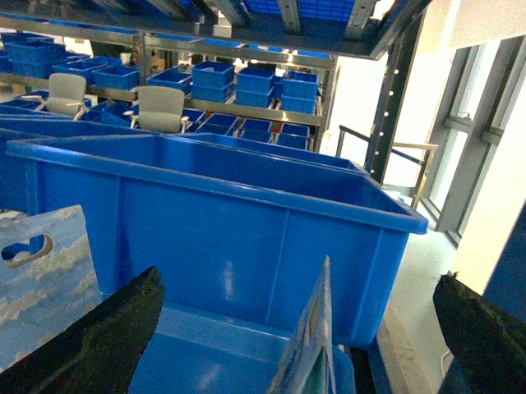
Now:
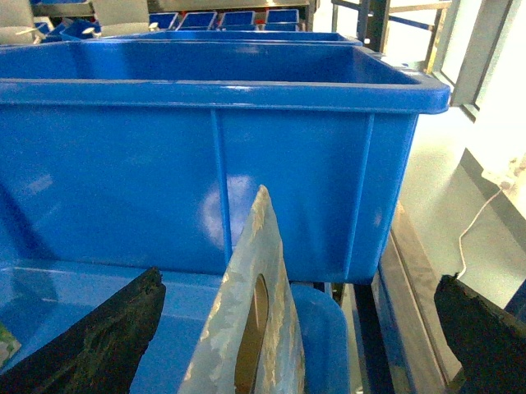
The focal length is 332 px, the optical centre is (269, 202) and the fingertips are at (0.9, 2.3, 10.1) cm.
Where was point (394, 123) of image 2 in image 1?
[394, 236]
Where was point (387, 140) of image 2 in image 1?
[389, 247]
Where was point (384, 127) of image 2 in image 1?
[387, 237]
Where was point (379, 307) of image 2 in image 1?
[374, 367]
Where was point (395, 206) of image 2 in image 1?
[389, 296]
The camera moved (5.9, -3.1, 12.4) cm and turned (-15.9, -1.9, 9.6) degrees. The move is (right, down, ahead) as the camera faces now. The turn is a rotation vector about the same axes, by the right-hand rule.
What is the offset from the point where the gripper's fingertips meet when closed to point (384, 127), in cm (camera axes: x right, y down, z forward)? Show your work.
Same point in image 1: (387, 237)
Lens distortion: small, but the parallax is too slight for a reliable depth
Depth ≈ 20.9 cm
Right of the camera = (x − centre x) × depth ÷ focal length = (384 − 269) × 20.9 ÷ 332 = 7.2 cm
Down from the camera = (y − centre y) × depth ÷ focal length = (127 − 202) × 20.9 ÷ 332 = -4.7 cm
Offset = (right, down, depth) − fingertips = (7.2, -4.7, 20.9) − (0.9, 2.3, 10.1) = (6.3, -7.0, 10.8) cm
Between the fingers? no
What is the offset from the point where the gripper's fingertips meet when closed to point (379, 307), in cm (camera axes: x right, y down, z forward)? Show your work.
Same point in image 1: (374, 367)
Lens distortion: small
Without the rotation = (374, 367) rotated by (15.9, 1.9, -9.6) degrees = (394, 247)
Disparity in y = 247 − 307 = -60 px
Pixels from centre = 247 − 202 = 45 px
Depth = (focal length × move down − pixels from centre × move ahead) ÷ disparity = (332 × (-3.1) − 45 × 12.4) ÷ (-60) = (-1029.2 − 558) ÷ (-60) = -1587.2 ÷ (-60) = 26.5 cm
Right of the camera = (x − centre x) × depth ÷ focal length = (379 − 269) × 26.5 ÷ 332 = 8.8 cm
Down from the camera = (y − centre y) × depth ÷ focal length = (307 − 202) × 26.5 ÷ 332 = 8.4 cm
Offset = (right, down, depth) − fingertips = (8.8, 8.4, 26.5) − (0.9, 2.3, 10.1) = (7.9, 6.1, 16.4) cm
Between the fingers? no
